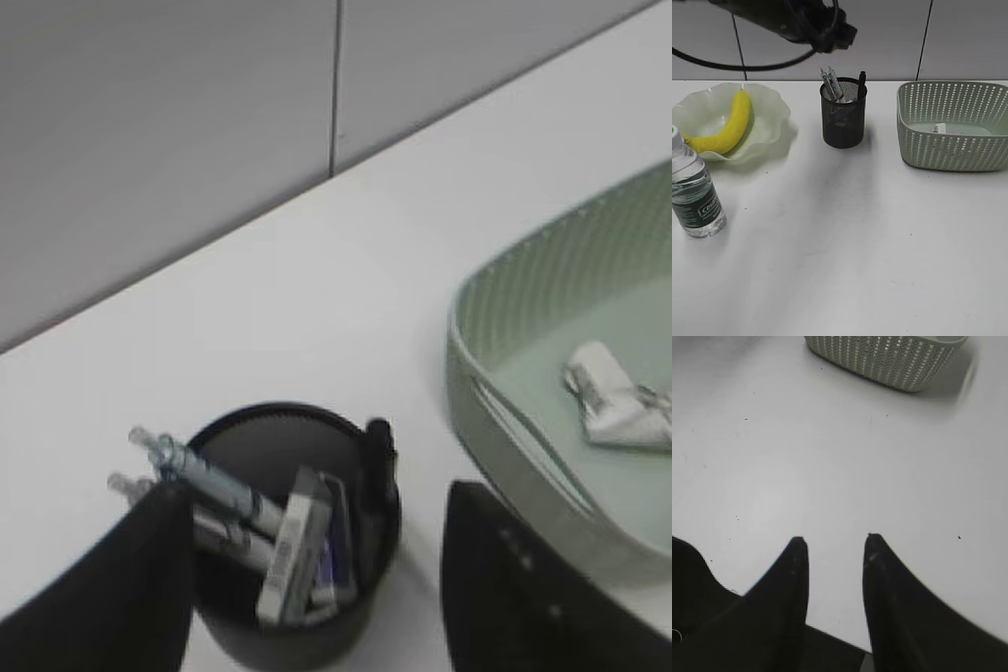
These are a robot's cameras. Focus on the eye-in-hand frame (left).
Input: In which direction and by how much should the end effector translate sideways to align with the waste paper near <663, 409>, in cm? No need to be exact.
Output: 16 right
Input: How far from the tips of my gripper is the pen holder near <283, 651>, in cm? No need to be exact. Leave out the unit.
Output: 14
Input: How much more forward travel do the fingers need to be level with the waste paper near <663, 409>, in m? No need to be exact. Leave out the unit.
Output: 0.21
